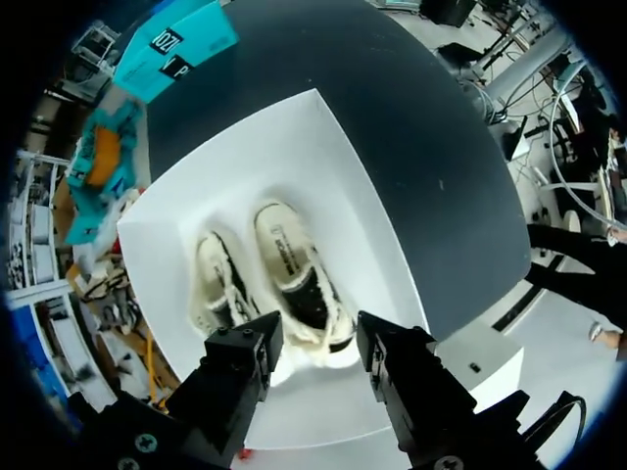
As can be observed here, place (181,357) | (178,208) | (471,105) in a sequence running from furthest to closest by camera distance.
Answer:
(471,105) > (178,208) > (181,357)

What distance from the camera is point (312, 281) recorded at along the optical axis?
22.6 cm

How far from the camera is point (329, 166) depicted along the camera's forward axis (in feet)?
0.973

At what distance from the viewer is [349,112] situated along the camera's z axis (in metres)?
0.292

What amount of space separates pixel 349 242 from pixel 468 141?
12.08 inches

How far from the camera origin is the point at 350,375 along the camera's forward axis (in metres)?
0.304

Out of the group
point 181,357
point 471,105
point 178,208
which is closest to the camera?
point 181,357

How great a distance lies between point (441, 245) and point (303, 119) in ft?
0.898

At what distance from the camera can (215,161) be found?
20.0 cm

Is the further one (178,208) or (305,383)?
(305,383)

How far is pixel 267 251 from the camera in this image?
0.904 feet

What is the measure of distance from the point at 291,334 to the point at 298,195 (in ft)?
0.639

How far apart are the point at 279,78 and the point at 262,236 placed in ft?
0.979

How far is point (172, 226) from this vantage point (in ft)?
0.946

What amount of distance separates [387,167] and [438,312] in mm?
256

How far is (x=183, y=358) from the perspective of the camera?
196 millimetres

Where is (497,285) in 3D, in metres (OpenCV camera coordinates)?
(0.347, 0.085, 0.298)

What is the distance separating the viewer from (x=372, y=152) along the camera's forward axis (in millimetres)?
294

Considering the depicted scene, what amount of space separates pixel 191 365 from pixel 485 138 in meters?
0.641

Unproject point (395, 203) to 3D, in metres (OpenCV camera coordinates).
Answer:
(0.110, -0.060, 0.297)

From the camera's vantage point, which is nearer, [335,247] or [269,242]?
[269,242]

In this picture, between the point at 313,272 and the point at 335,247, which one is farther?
the point at 335,247

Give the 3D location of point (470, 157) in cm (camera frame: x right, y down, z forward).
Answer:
(27.5, -15.9, 28.8)
